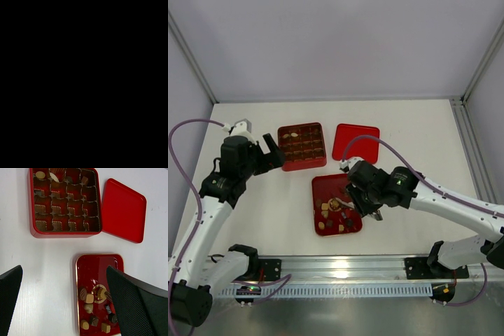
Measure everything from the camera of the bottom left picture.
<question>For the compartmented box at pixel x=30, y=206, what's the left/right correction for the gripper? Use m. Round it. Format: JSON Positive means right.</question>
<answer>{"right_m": -0.08}</answer>
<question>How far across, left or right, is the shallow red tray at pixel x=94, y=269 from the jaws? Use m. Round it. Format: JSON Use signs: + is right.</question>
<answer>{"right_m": 0.09}</answer>
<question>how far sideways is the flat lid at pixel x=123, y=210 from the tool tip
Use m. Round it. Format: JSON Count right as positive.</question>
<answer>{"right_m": 0.20}</answer>
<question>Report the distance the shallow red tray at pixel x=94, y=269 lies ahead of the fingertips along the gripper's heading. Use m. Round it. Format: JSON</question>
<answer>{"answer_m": 0.14}</answer>
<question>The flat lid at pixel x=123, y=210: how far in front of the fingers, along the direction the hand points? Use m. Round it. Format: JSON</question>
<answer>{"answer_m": 0.33}</answer>
